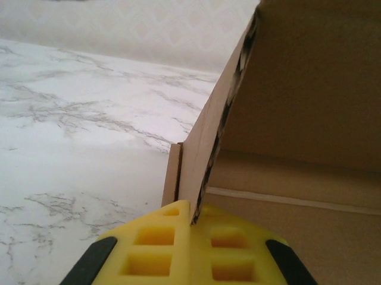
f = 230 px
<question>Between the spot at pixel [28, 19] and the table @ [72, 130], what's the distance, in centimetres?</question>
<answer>32.3cm</answer>
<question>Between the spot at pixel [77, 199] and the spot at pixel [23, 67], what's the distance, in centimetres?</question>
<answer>27.7cm</answer>
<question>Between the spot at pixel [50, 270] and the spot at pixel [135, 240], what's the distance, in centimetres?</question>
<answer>12.5cm</answer>
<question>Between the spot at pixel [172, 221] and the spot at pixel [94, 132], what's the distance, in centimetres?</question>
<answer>21.9cm</answer>
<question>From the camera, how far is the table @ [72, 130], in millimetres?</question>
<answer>Its depth is about 259mm.</answer>
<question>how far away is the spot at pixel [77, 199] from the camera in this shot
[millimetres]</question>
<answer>Close to 193mm.</answer>
